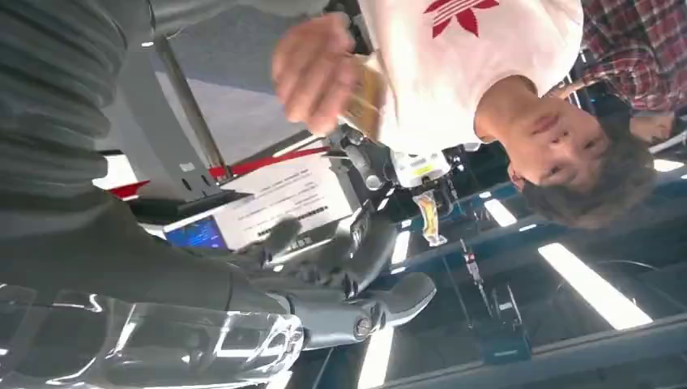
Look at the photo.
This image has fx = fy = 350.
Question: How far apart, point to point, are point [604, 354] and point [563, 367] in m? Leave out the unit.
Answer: 0.25

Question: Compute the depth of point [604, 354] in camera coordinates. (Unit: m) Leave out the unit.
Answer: 2.09

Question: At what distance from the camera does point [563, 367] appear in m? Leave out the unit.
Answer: 2.15

